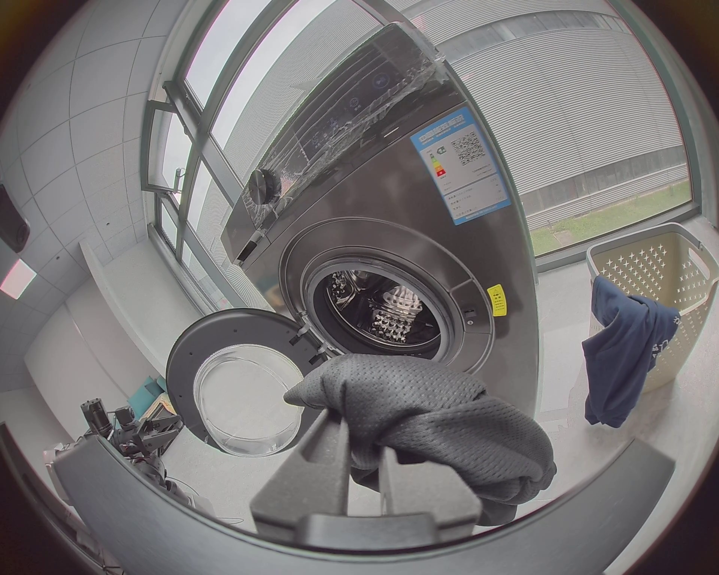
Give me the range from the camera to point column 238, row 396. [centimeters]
around 40.3 cm
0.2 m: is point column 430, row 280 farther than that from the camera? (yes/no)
yes
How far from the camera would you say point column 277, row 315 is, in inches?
around 18.2 in
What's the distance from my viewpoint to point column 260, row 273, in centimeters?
around 44.5 cm
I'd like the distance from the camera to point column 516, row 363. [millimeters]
around 271 mm
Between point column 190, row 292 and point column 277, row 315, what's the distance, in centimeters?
around 367.2 cm
